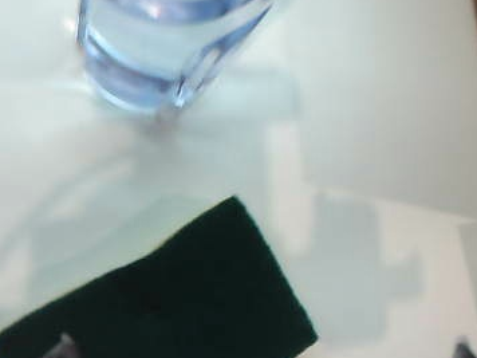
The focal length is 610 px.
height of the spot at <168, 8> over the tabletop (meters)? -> 0.100 m
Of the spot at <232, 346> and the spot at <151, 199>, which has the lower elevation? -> the spot at <151, 199>
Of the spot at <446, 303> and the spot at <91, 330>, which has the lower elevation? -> the spot at <446, 303>
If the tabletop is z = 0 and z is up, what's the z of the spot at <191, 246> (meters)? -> 0.029 m
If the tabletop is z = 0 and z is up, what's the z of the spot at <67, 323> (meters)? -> 0.029 m
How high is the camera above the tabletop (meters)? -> 0.274 m
